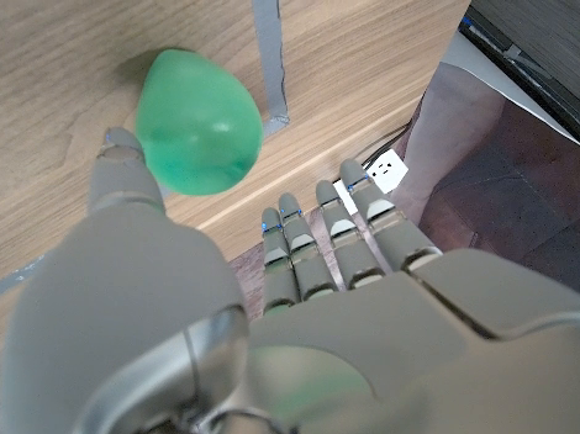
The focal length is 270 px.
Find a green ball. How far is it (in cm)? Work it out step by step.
Location: (198, 115)
Endpoints: (138, 109), (261, 143)
Span in the image = √((261 - 138)² + (143 - 109)²) = 128 px
Physical span ≈ 6.5 cm
Distance = focal length · physical span / span in the image = 270 · 6.5 / 128 = 13.7 cm
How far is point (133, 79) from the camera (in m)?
0.164
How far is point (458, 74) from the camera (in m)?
0.555
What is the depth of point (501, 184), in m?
0.490
